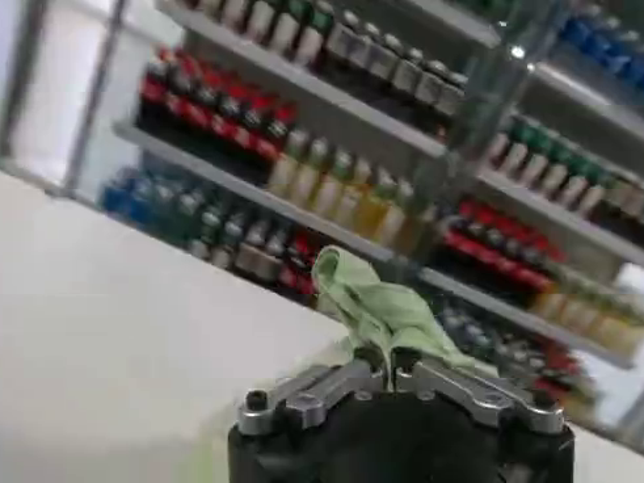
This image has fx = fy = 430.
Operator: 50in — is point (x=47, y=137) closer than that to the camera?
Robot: no
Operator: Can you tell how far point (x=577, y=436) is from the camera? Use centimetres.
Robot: 66cm
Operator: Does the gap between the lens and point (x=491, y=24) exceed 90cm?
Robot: yes
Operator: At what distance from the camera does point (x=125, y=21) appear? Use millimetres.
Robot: 1662mm
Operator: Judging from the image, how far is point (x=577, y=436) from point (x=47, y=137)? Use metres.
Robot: 2.15m
